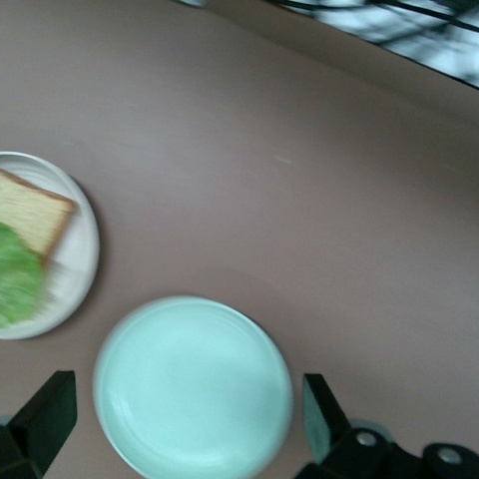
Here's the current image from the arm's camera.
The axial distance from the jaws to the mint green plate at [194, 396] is 23.4 centimetres.
